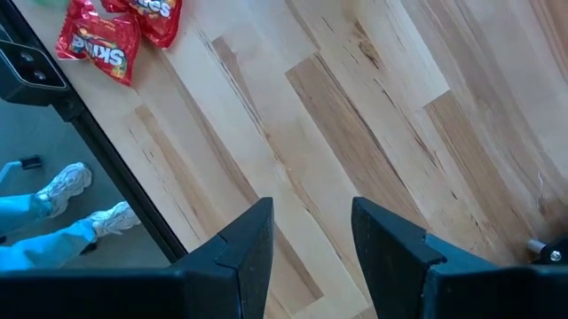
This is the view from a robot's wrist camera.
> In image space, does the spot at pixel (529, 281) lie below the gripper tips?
Yes
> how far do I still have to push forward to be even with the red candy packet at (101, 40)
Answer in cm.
Approximately 18.1 centimeters
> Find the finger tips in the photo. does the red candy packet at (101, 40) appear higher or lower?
Higher
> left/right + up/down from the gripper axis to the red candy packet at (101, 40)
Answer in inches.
Left: 7.1 inches / up: 2.6 inches
